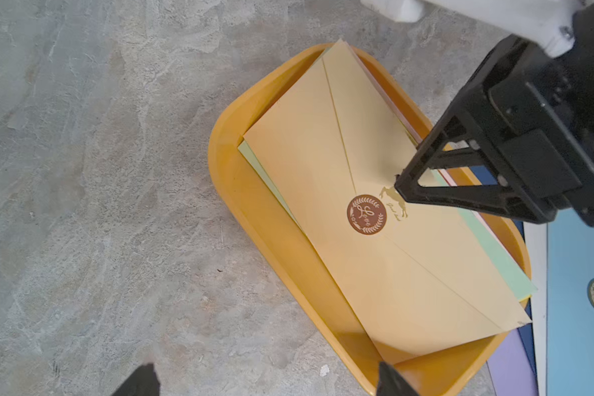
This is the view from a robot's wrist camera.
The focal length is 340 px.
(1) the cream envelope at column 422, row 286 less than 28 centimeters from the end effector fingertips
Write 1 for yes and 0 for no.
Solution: 1
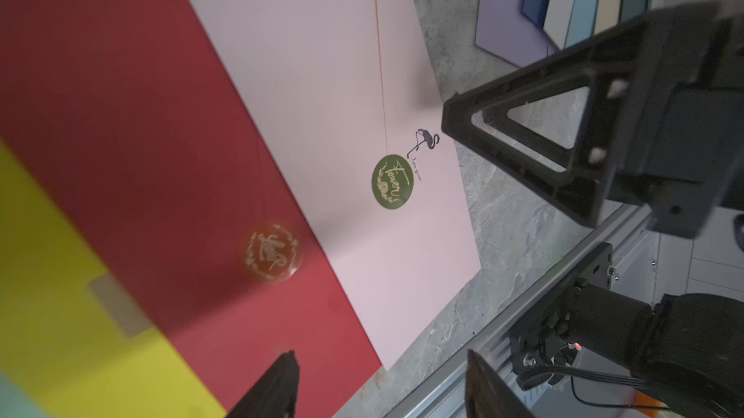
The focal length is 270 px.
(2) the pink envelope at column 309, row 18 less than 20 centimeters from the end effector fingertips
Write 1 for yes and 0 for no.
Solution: 1
